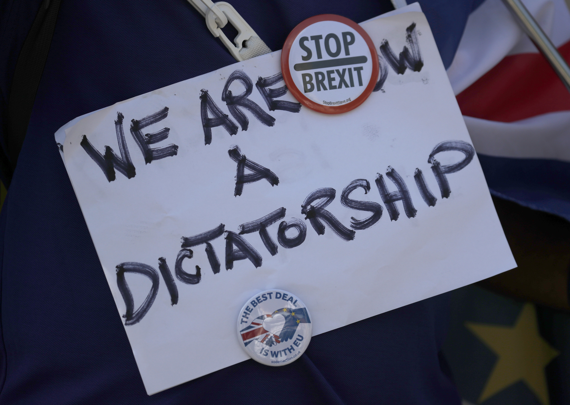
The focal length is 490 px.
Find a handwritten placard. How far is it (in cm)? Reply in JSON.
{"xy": [281, 200], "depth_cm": 36.8}
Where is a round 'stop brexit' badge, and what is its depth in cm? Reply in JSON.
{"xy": [330, 63], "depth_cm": 37.2}
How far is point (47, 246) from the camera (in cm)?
36.3
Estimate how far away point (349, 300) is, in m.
0.37
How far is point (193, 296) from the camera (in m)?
0.36
